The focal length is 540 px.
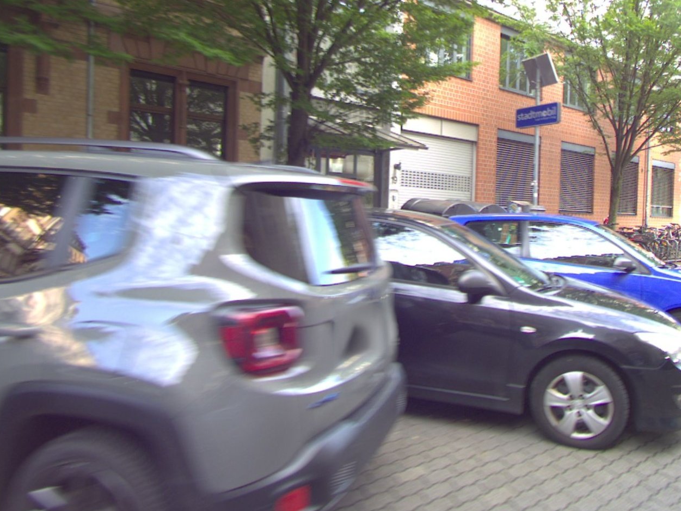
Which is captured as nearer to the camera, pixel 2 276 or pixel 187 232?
pixel 187 232

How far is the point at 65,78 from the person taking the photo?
986 centimetres

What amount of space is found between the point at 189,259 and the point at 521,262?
3943 mm

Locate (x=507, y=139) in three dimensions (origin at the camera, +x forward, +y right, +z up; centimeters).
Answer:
(1702, 544, 363)

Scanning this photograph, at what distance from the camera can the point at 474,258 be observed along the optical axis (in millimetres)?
3725

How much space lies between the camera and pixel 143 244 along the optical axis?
76.9 inches

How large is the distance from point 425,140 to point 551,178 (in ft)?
19.9

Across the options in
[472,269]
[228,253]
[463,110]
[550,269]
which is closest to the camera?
[228,253]

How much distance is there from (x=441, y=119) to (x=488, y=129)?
1960 millimetres

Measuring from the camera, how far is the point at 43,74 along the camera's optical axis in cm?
961

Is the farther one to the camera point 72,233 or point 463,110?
point 463,110

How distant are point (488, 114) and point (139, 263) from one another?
1599 cm

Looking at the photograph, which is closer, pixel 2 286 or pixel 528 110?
pixel 2 286

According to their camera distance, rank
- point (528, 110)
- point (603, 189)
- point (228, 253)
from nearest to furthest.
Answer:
point (228, 253)
point (528, 110)
point (603, 189)

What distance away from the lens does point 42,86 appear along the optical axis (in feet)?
31.7

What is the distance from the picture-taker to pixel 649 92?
47.5 feet

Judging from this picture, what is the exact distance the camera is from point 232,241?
1868 millimetres

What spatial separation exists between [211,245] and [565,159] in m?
19.5

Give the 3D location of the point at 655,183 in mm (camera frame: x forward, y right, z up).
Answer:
(22977, 14157, 3108)

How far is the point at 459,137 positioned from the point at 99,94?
9849mm

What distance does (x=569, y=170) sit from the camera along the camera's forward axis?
753 inches

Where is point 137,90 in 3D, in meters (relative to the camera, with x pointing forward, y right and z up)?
(13.11, -4.78, 3.77)

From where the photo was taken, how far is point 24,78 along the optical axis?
951 centimetres
